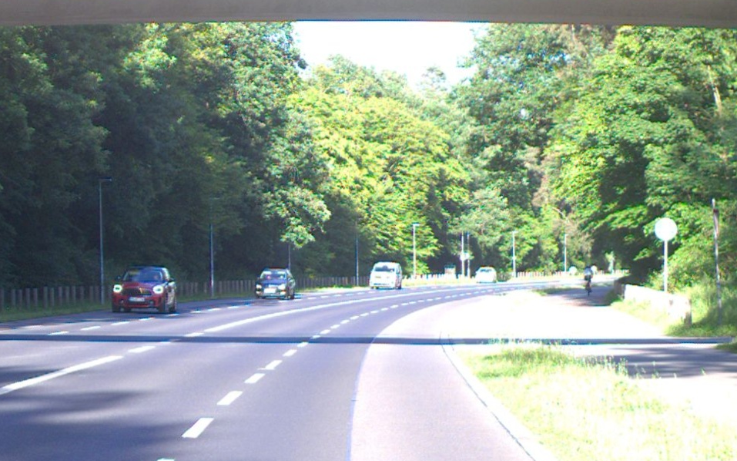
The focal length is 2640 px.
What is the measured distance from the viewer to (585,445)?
75.3 feet

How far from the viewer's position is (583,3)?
39.9m

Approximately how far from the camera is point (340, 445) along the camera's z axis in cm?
2301

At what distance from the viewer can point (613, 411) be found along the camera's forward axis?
90.1ft

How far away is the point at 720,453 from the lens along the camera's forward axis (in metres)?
20.6

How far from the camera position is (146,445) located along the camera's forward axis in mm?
22681
